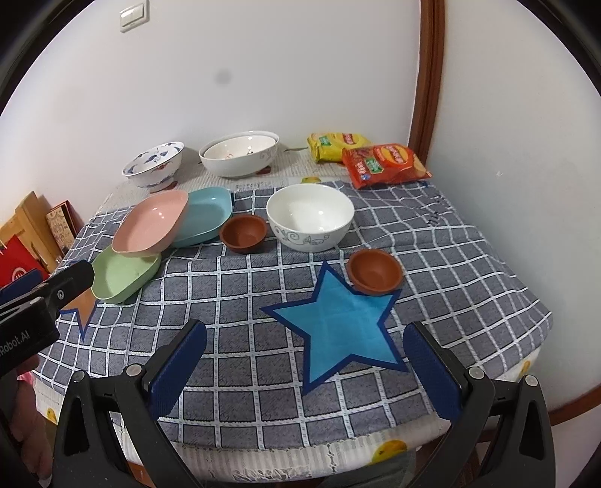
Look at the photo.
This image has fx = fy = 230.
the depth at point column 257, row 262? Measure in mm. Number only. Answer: 313
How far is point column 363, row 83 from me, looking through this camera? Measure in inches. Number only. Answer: 19.9
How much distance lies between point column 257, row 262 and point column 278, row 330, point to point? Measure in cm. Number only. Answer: 10.3
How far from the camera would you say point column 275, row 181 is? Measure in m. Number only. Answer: 0.470
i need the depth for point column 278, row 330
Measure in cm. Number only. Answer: 25.3
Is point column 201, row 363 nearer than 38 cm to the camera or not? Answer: Yes.
